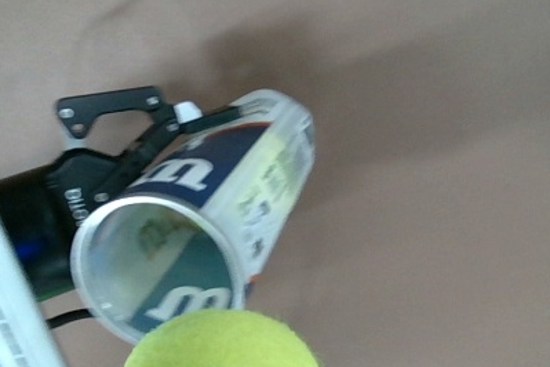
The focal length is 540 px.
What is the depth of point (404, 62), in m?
0.35
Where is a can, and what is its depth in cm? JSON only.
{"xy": [182, 244], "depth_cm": 27.9}
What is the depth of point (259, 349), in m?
0.14
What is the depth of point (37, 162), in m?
0.47
